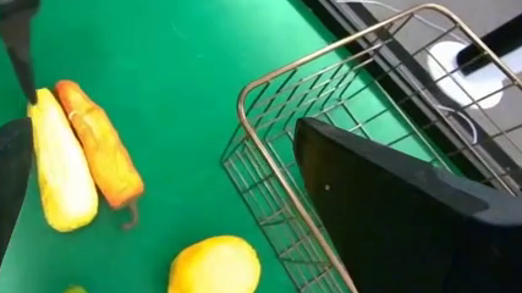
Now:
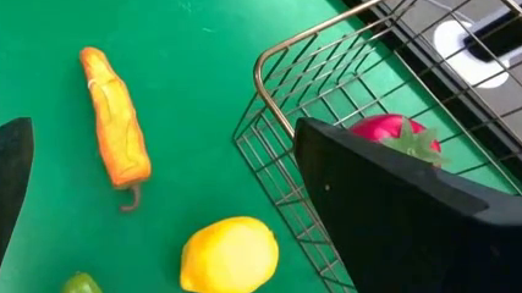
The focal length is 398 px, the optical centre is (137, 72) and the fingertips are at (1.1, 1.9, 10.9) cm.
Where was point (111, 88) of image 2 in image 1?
[93, 117]
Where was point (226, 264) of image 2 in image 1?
[212, 278]
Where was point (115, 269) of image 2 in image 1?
[108, 283]
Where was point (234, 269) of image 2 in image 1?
[218, 283]
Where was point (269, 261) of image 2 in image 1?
[252, 277]
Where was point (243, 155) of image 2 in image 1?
[231, 177]
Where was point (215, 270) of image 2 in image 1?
[201, 284]
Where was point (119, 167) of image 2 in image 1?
[113, 189]
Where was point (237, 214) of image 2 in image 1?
[222, 233]
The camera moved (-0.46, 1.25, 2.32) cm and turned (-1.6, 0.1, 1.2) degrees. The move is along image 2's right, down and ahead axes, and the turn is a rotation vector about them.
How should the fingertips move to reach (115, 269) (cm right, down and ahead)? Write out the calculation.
Match in image 1: (108, 283)
Lens distortion: small
With the camera's turn undone = (108, 283) rotated by (1.6, -0.1, -1.2) degrees = (112, 270)
Disparity in x = 112 - 115 = -3 px, too small to triangulate
Depth by eye ≈ 27.9 cm
Right of the camera = (x - centre x) * depth / focal length = (115 - 137) * 27.9 / 398 = -1.5 cm
Down from the camera = (y - centre y) * depth / focal length = (269 - 72) * 27.9 / 398 = 13.8 cm
Offset = (right, down, depth) - fingertips = (-1.5, 13.8, 27.9) - (1.1, 1.9, 10.9) = (-2.6, 11.9, 17.0) cm
Is that point where the fingertips would close? no
